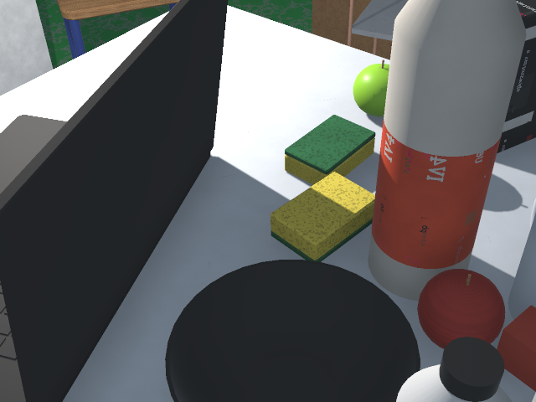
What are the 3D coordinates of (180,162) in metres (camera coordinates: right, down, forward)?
(-0.082, -0.036, 0.631)

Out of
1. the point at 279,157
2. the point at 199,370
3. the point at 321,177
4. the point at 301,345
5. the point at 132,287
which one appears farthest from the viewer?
the point at 279,157

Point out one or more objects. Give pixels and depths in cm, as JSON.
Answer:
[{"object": "sponge", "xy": [323, 217], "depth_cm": 62.0}]

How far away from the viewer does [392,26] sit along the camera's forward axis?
1.731m

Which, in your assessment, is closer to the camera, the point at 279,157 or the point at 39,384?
the point at 39,384

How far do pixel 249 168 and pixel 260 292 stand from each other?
0.204 metres

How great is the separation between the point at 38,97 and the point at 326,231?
17.37 inches

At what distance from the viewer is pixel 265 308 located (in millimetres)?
554

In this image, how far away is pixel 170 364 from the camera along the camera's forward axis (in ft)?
1.569

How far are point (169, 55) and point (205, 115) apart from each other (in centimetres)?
15.9

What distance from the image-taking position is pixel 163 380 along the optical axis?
0.524 metres

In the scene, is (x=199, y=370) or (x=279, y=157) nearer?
(x=199, y=370)

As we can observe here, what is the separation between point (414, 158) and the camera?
19.30 inches

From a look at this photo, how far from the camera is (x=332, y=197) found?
2.105ft

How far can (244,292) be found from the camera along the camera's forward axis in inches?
21.62

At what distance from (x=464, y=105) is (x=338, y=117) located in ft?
0.984

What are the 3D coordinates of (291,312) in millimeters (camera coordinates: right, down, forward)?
(20, 92, 554)

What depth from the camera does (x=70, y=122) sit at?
39.4cm
